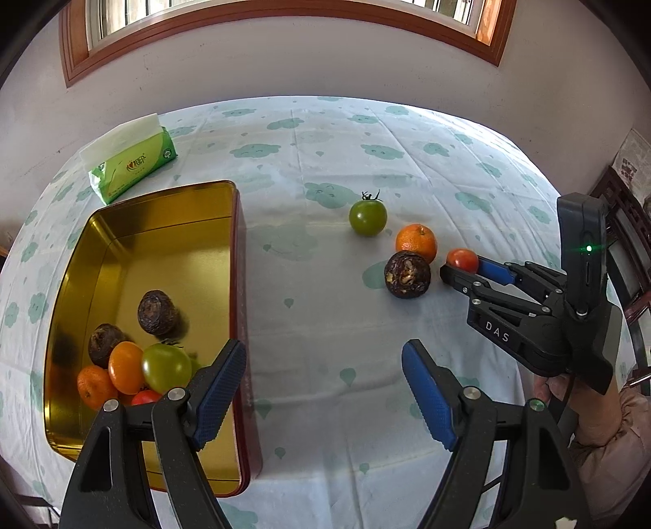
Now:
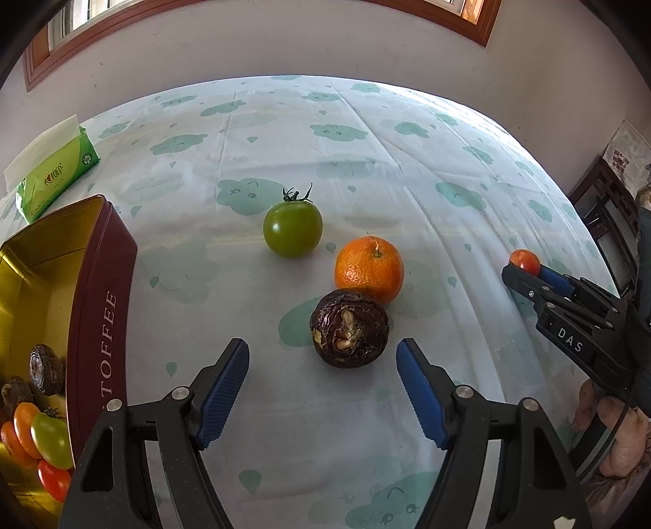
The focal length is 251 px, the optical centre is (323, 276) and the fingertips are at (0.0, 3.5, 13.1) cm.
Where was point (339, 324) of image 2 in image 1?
[403, 268]
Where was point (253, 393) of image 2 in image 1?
[348, 316]
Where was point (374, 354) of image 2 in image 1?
[423, 289]
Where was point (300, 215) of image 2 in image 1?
[375, 209]
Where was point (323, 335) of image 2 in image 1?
[394, 274]
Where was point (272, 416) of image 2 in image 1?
[361, 331]
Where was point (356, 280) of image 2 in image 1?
[410, 248]
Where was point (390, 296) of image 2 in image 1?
[430, 259]
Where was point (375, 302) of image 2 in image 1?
[423, 258]
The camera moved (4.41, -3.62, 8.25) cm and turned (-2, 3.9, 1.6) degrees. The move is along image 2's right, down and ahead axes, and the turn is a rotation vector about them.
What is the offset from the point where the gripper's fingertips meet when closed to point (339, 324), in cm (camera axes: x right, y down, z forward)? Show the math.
In image 1: (403, 268)
Lens distortion: small
Without the rotation = (403, 268) rotated by (2, -3.9, -1.6) degrees = (384, 257)
Disparity in y = 257 - 324 = -67 px
Pixels from centre = 257 - 276 = -19 px
Depth = (focal length * move down - pixels from centre * move ahead) / disparity = (251 * (-3.62) - (-19) * 8.25) / (-67) = (-908.62 - (-156.75)) / (-67) = -751.87 / (-67) = 11.2 cm
Right of the camera = (x - centre x) * depth / focal length = (339 - 323) * 11.2 / 251 = 0.7 cm
Down from the camera = (y - centre y) * depth / focal length = (324 - 276) * 11.2 / 251 = 2.1 cm
Offset = (right, down, depth) - fingertips = (0.7, 2.1, 11.2) - (0.0, 3.5, 13.1) = (0.7, -1.4, -1.9) cm
Between the fingers? maybe
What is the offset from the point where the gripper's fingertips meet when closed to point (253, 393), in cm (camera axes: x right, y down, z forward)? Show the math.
In image 1: (348, 316)
Lens distortion: too large to triangulate
Estimated depth ~ 11.6 cm
Right of the camera ~ -3.6 cm
Down from the camera ~ 6.0 cm
Offset = (right, down, depth) - fingertips = (-3.6, 6.0, 11.6) - (0.0, 3.5, 13.1) = (-3.6, 2.5, -1.5) cm
Between the fingers? no
